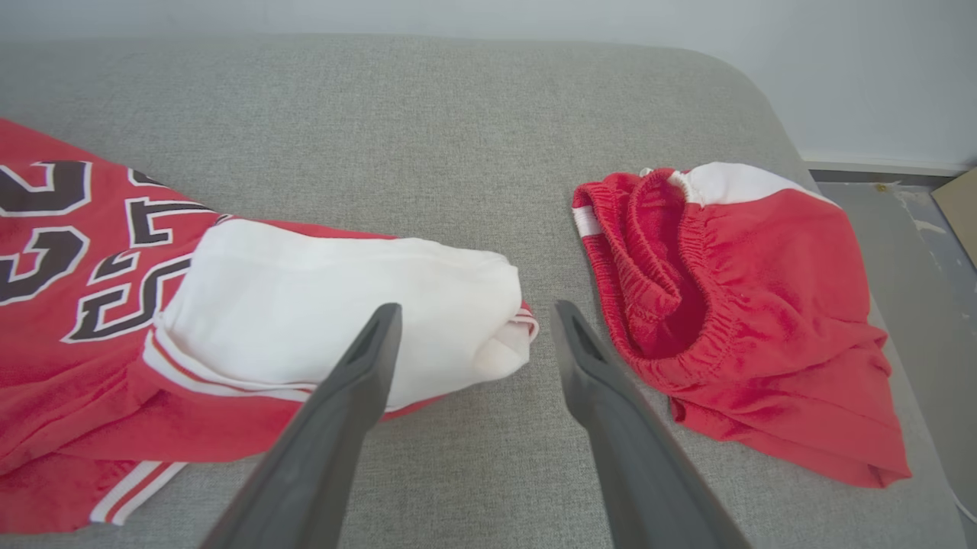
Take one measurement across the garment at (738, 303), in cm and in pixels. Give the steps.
True span ≈ 16.0 cm
Opposite edges: (697, 168), (785, 458)
Apparent span = √((785 - 697)² + (458 - 168)²) = 303 px
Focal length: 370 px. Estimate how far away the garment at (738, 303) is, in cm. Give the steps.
Distance from the camera = focal length · true span / apparent span = 370 · 16.0 / 303 = 19.5 cm
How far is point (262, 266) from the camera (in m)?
0.147
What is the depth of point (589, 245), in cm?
21.0
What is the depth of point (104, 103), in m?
0.228
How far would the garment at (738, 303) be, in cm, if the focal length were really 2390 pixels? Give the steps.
Distance from the camera = focal length · true span / apparent span = 2390 · 16.0 / 303 = 126.2 cm
